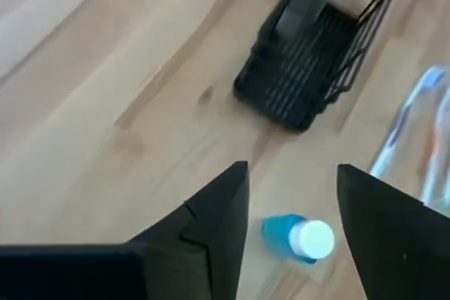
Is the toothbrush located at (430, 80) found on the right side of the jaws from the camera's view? Yep.
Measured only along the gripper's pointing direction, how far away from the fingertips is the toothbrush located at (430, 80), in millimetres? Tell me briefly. Still 272 millimeters.
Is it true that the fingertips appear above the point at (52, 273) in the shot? Yep.
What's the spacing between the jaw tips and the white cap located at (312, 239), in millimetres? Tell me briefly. That's about 112 millimeters.
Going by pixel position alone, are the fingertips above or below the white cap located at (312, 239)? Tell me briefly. In the image, the fingertips are above the white cap located at (312, 239).
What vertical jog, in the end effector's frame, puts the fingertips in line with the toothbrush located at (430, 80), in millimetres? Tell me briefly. It's 31 millimeters down in the gripper's frame.
